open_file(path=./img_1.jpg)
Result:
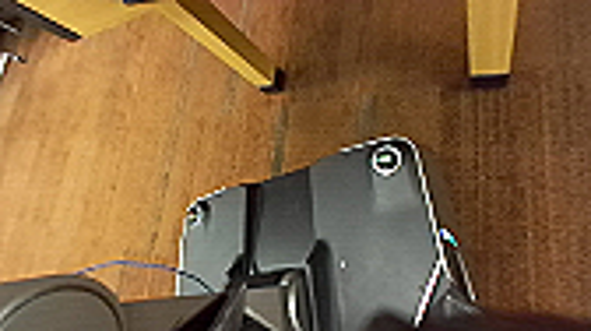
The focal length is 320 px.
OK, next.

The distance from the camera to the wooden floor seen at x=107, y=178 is 1.69 metres.
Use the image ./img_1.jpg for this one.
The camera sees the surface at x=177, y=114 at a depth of 1.50 metres.
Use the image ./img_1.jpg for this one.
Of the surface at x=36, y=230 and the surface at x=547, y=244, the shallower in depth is the surface at x=547, y=244.
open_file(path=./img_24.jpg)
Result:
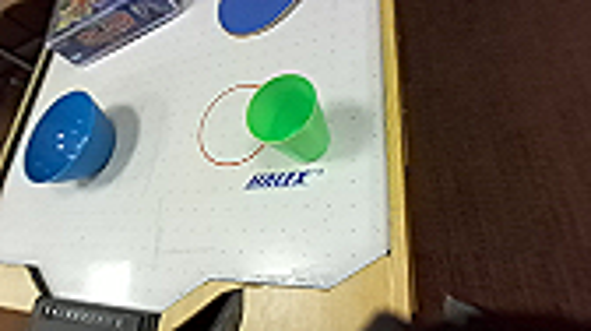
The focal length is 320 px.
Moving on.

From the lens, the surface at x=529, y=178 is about 0.93 metres away.
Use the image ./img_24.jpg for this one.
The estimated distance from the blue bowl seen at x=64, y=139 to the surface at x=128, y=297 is 0.32 metres.
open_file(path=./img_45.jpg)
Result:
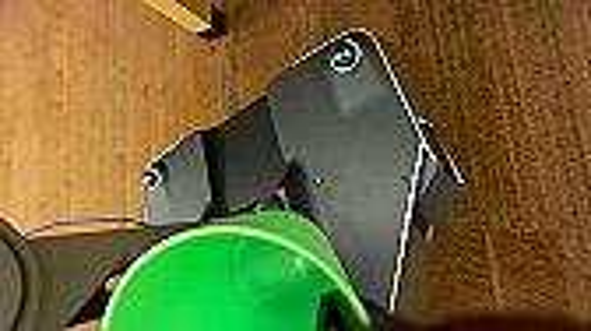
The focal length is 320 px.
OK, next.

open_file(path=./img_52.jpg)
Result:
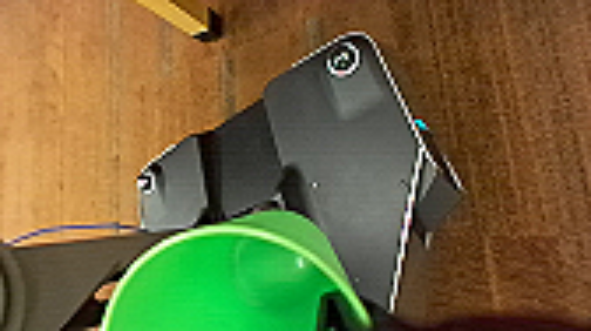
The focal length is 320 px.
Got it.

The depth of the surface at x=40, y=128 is 1.63 metres.
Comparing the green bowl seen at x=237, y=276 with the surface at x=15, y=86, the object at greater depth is the surface at x=15, y=86.
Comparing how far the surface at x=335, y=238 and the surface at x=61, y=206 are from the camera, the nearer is the surface at x=335, y=238.
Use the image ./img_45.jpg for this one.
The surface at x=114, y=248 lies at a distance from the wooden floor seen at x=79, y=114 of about 1.52 metres.
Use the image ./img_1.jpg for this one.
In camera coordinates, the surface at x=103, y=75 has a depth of 2.04 metres.
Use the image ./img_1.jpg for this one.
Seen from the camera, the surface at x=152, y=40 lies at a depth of 1.82 metres.
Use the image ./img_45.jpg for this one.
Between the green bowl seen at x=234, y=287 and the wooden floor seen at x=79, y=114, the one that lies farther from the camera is the wooden floor.
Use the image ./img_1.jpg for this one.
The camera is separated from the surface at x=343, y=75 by 1.03 metres.
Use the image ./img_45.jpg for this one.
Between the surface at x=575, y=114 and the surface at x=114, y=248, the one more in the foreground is the surface at x=114, y=248.
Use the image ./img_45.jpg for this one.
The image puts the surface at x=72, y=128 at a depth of 1.52 metres.
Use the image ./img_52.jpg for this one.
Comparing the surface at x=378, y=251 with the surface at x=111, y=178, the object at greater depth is the surface at x=111, y=178.
